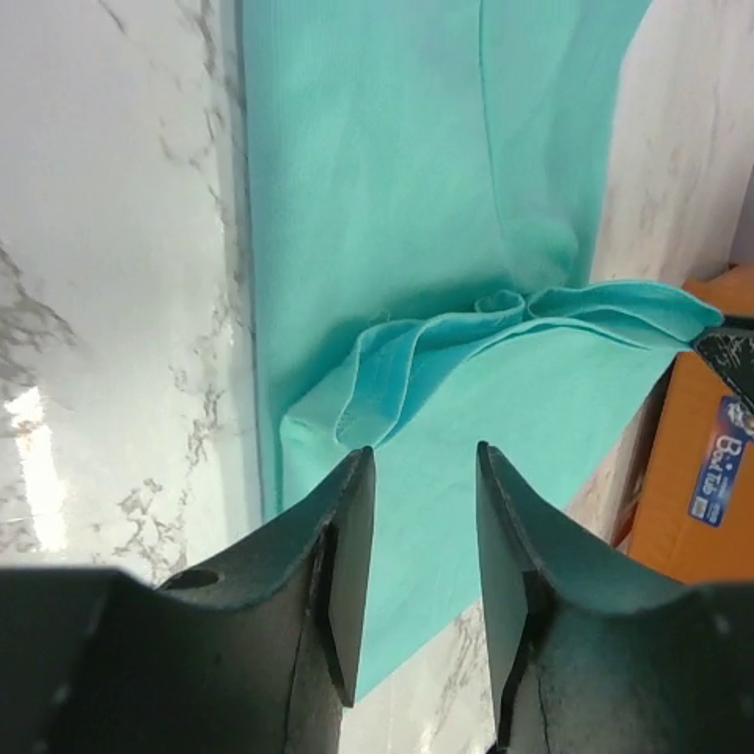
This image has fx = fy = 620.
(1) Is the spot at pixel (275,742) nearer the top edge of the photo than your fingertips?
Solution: Nope
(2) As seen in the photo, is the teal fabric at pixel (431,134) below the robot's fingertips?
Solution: Nope
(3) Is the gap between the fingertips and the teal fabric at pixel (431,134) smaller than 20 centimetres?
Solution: Yep
